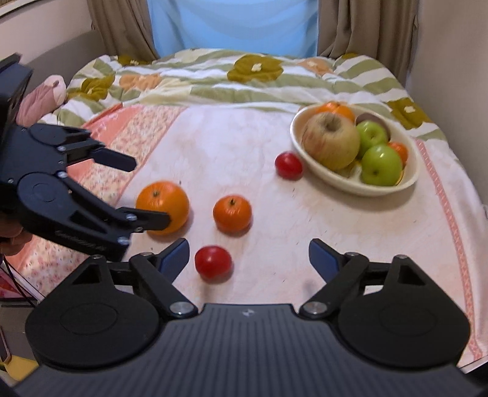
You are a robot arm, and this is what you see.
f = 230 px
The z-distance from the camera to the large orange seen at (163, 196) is 21.7 cm.
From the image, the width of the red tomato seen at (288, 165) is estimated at 3.4 cm.
